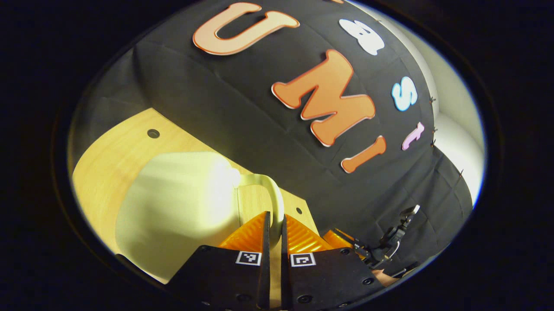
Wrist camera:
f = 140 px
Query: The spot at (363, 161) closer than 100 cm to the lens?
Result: Yes.
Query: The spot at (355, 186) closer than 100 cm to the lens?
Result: Yes.
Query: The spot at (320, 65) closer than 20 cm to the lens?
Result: No.
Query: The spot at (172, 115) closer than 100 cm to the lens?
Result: Yes.
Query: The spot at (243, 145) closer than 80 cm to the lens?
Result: Yes.
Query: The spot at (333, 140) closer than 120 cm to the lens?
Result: Yes.
